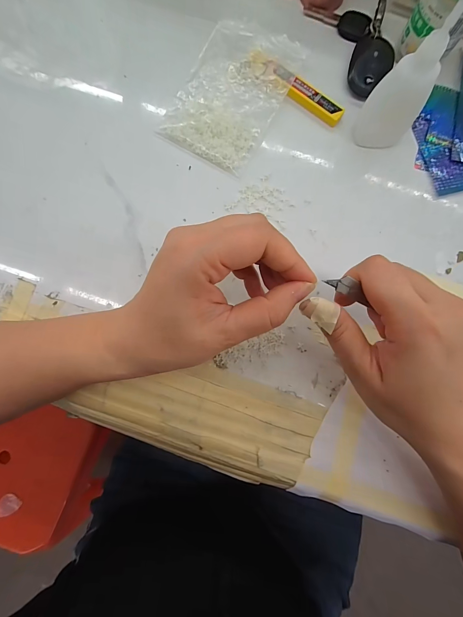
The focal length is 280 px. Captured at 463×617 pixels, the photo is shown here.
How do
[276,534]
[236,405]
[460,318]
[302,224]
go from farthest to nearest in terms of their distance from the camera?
[276,534] > [302,224] > [236,405] > [460,318]

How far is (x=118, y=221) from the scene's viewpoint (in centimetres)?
24.4

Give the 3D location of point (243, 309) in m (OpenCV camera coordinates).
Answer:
(0.006, 0.001, 0.154)

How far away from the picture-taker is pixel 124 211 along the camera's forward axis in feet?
0.806

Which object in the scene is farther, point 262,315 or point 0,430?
point 0,430

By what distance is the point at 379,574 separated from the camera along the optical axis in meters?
0.903

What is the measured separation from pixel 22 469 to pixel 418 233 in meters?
0.710

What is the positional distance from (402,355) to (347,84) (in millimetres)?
264

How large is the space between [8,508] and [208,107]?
67.7cm

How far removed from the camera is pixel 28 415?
0.518 metres

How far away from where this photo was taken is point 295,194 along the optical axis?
247 millimetres

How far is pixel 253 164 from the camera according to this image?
25.0 centimetres

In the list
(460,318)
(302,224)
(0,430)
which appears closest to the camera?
(460,318)

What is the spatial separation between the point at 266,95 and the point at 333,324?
0.223 metres

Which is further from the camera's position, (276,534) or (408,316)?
(276,534)

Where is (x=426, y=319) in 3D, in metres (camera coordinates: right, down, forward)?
(0.096, 0.005, 0.137)

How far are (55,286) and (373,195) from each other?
29.1 centimetres

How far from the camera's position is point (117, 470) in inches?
16.09

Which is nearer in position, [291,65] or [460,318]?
[460,318]

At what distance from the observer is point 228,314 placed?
0.153 meters

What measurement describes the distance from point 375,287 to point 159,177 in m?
0.206

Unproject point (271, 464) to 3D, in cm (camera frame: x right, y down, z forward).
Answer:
(3.1, 11.9, 21.1)

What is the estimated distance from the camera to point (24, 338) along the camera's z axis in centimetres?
17.4
